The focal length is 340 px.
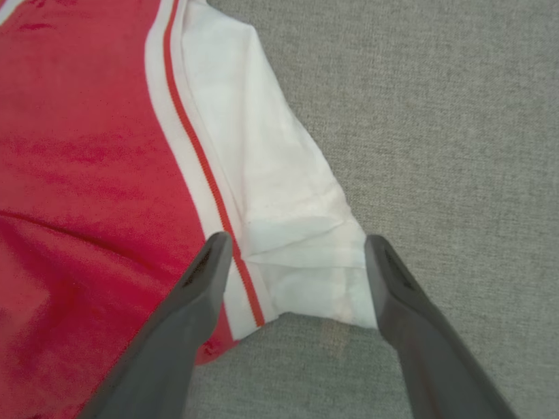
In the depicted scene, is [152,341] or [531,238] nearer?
[152,341]

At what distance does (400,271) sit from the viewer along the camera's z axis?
8.9 centimetres

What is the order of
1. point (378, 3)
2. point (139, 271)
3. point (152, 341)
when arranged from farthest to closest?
point (378, 3) > point (139, 271) > point (152, 341)

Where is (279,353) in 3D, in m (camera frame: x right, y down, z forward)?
(0.000, 0.061, 0.141)

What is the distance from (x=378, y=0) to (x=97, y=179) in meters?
0.153

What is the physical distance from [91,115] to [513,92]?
0.188 meters

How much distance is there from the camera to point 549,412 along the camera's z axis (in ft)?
0.445

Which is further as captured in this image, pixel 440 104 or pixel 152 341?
pixel 440 104

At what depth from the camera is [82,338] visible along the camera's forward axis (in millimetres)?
134

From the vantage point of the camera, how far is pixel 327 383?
0.139 metres

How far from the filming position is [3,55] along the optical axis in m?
0.152

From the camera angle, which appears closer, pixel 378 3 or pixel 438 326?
pixel 438 326

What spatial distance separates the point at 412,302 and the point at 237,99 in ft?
0.330

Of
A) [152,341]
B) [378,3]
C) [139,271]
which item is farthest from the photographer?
[378,3]

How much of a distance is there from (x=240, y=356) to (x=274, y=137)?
92 millimetres

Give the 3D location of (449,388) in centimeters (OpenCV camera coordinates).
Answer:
(3.2, 3.4, 6.2)

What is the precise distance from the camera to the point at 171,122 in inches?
5.46

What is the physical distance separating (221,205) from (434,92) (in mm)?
108

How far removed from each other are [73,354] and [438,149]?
17.4 cm

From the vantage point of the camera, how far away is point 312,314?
0.137 metres

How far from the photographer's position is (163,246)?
0.444 feet

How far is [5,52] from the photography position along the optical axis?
15.2cm

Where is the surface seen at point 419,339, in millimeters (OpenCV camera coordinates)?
(31, 28, 71)
